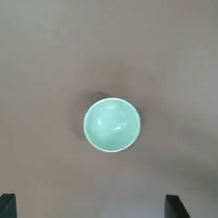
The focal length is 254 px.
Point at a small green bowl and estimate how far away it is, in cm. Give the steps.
Position in the image: (112, 125)
Opposite edges: (83, 124), (141, 124)
Size in the image = 141 - 83 = 58 px
Physical size ~ 12.7 cm
Depth = focal length * physical size / size in the image = 254 * 12.7 / 58 = 55.6 cm
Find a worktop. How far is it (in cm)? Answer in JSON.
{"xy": [25, 54], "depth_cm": 55.5}
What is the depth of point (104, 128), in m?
0.59
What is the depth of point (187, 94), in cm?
59.0
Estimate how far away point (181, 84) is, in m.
0.58
